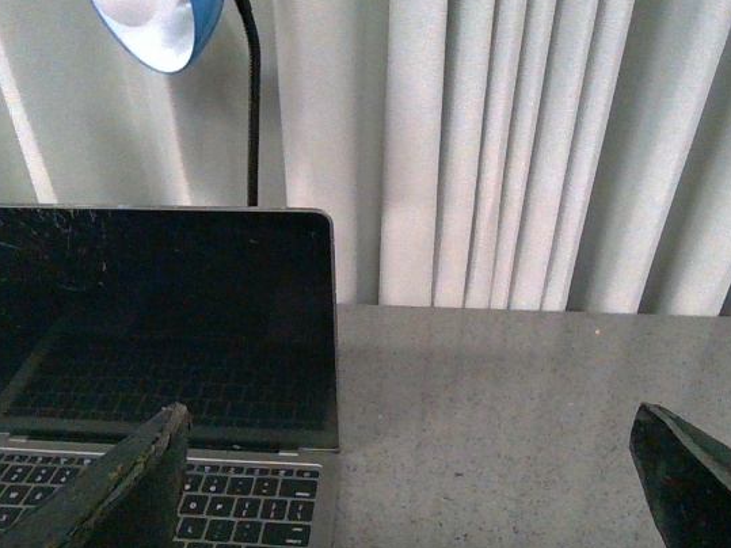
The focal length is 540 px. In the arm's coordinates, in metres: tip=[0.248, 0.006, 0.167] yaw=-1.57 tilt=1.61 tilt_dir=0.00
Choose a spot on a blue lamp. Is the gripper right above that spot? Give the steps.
Blue lamp: at (160, 8)
Where the gripper would land: below the picture
Offset right in the picture ≈ -0.139 m
Offset up in the picture ≈ 0.332 m
Picture right, in the arm's axes = (cos(yaw), sin(yaw)) = (cos(-1.57), sin(-1.57)) = (0.001, -1.000)
Picture up, in the arm's axes = (-sin(yaw), cos(yaw)) = (1.000, 0.001)
Move = offset right · picture right + offset up · picture up = -0.139 · (0.001, -1.000) + 0.332 · (1.000, 0.001) = (0.332, 0.139) m
New position = tip + move = (0.248, 0.006) + (0.332, 0.139) = (0.580, 0.145) m
Distance to move = √(0.332² + 0.139²) = 0.360 m
Lined up (within 0.02 m)? 0.360 ≥ 0.02, so no
